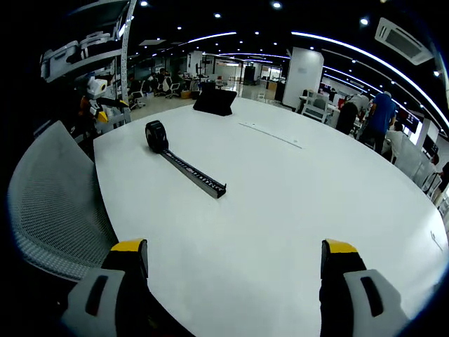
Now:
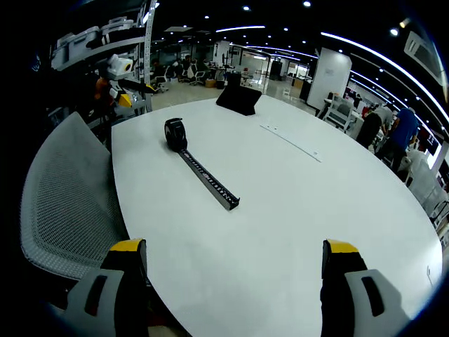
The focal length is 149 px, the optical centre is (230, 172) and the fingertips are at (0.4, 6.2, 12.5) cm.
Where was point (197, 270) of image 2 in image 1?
[191, 264]
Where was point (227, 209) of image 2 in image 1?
[215, 197]
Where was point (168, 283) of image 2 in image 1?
[163, 282]
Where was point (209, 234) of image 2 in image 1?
[199, 224]
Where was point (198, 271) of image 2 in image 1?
[192, 264]
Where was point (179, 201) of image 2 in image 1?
[165, 196]
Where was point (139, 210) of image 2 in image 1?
[125, 211]
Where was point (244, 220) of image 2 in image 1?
[233, 206]
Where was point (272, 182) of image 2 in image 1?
[256, 170]
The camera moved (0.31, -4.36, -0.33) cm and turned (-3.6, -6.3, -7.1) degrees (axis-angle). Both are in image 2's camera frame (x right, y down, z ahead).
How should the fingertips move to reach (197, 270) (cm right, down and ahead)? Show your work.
In image 1: (191, 264)
Lens distortion: too large to triangulate
Estimated depth ≈ 19.7 cm
Right of the camera ≈ -5.2 cm
Down from the camera ≈ 15.6 cm
From the fingertips = (right, down, depth) − fingertips = (-5.2, 15.6, 19.7) − (0.4, 6.2, 12.5) = (-5.6, 9.4, 7.2) cm
Would the fingertips close on that exact spot? no
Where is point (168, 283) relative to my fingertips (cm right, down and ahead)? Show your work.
In image 1: (163, 282)
Lens distortion: too large to triangulate
Estimated depth ≈ 17.1 cm
Right of the camera ≈ -9.6 cm
Down from the camera ≈ 17.3 cm
From the fingertips = (right, down, depth) − fingertips = (-9.6, 17.3, 17.1) − (0.4, 6.2, 12.5) = (-10.0, 11.1, 4.6) cm
Would the fingertips close on that exact spot? no
